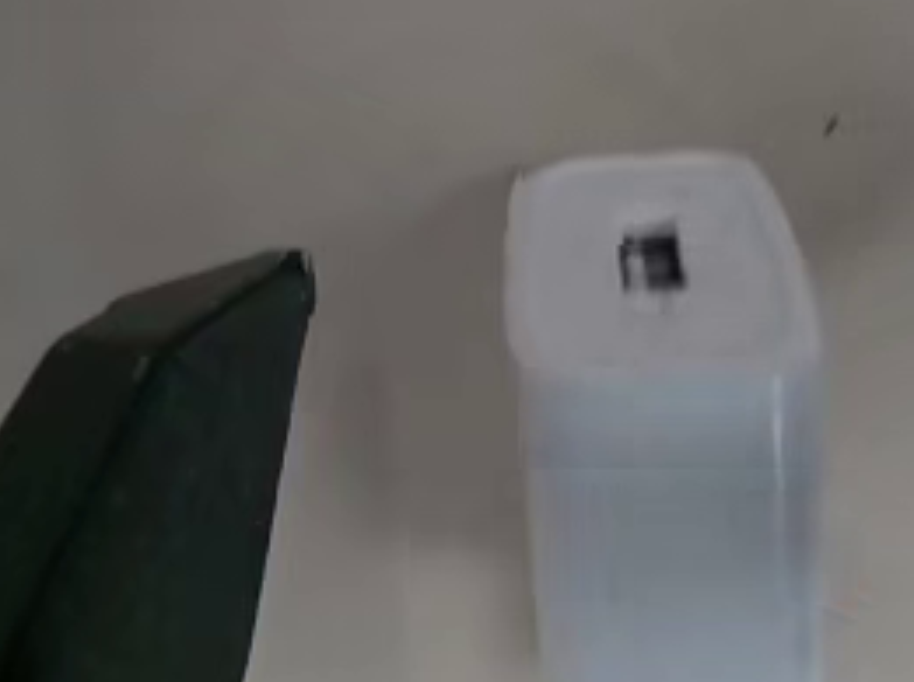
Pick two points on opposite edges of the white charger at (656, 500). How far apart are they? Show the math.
Real span ≈ 2.1 cm
Edge pixels: (531, 514), (816, 484)
Span in pixels = √((816 - 531)² + (514 - 484)²) = 287 px
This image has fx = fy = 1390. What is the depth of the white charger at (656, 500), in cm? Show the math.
Distance = focal length × real span / span in pixels = 1390 × 2.1 / 287 = 10.2 cm
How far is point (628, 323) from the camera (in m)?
0.09
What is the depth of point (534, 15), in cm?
12.7
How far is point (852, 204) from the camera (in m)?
0.14
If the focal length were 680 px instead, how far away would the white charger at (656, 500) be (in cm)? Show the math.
Distance = focal length × real span / span in pixels = 680 × 2.1 / 287 = 5.0 cm
